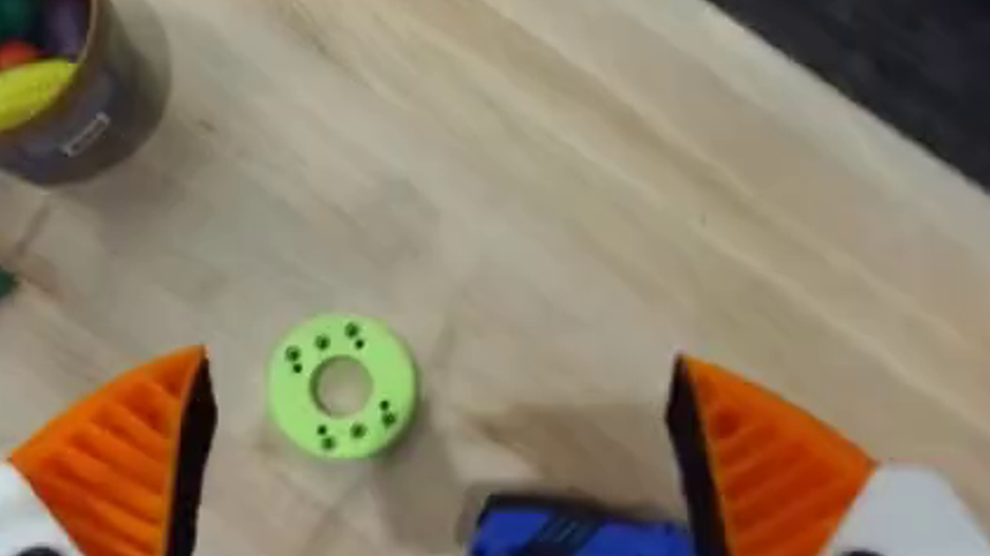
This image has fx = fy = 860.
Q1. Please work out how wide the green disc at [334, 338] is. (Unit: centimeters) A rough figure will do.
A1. Approximately 9 centimeters

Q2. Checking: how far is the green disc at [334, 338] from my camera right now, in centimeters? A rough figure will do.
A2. Approximately 51 centimeters

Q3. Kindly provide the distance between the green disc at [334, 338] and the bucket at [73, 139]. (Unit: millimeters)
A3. Approximately 187 millimeters

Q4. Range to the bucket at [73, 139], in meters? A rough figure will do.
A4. Approximately 0.49 meters

